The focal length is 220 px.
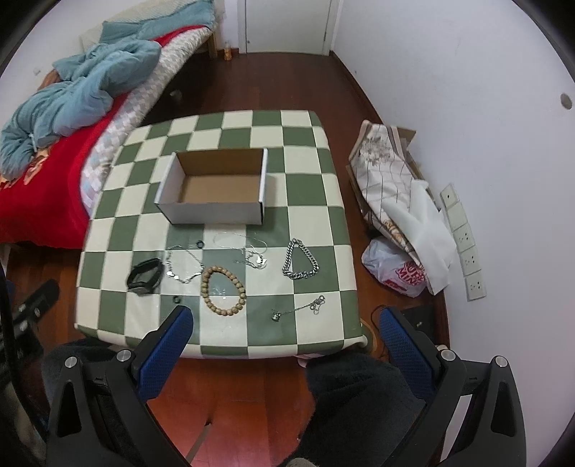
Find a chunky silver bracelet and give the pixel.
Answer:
(300, 259)

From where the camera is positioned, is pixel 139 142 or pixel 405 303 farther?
pixel 405 303

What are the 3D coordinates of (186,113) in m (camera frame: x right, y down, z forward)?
(-0.659, -0.865, 1.176)

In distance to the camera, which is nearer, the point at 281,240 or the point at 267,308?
the point at 267,308

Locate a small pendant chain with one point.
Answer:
(298, 309)

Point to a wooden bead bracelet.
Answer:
(223, 291)

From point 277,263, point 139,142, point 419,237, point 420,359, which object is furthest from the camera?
point 419,237

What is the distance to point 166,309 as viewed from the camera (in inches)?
12.73

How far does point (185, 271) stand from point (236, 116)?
422mm

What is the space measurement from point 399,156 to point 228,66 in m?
1.75

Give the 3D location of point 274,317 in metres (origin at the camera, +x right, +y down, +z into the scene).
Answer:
(-0.018, 0.115, 0.333)

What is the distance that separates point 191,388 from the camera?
0.62 metres

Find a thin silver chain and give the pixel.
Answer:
(183, 268)

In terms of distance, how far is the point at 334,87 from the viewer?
4.601ft

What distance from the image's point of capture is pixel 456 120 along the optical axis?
55.2 cm

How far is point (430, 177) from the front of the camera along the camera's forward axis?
78.8cm

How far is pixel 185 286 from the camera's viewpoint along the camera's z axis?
0.34 metres

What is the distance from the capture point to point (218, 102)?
122.9 centimetres

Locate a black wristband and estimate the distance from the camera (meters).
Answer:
[146, 277], 0.340 meters

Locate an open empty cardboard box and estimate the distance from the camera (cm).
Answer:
[216,194], 41.0 cm

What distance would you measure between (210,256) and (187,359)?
548 millimetres

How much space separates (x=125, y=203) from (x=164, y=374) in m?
0.47

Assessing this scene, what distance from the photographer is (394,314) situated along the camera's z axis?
9.2 centimetres
